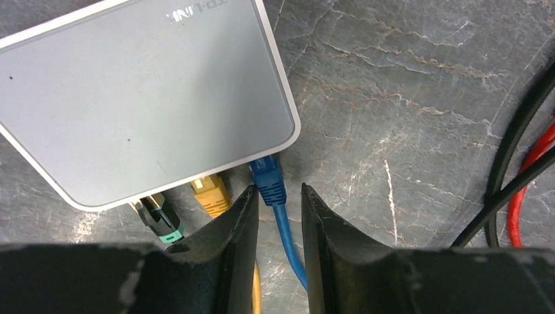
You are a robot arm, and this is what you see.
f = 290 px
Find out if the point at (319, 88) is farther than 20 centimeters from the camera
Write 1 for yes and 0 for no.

0

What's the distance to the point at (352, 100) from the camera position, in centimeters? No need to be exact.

14

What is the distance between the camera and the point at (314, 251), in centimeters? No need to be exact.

9

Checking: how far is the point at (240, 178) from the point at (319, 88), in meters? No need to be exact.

0.06

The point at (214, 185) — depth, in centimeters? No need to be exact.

14

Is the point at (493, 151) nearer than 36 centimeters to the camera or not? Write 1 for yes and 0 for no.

1

